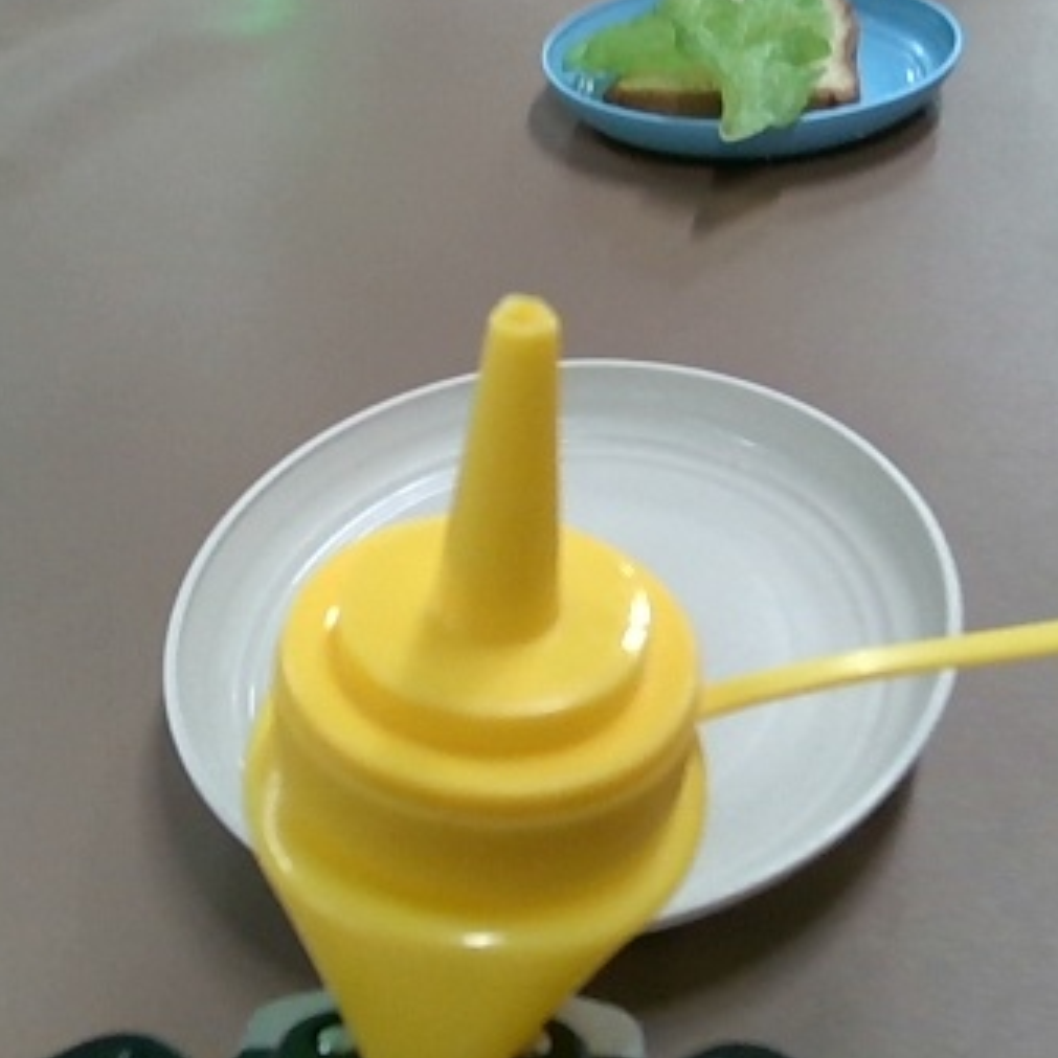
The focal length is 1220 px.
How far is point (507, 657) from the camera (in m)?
0.100
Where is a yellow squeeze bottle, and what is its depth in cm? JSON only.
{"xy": [475, 758], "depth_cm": 9.8}
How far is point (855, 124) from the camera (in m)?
0.522
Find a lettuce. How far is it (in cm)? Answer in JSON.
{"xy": [755, 48], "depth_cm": 53.9}
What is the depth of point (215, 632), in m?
0.318
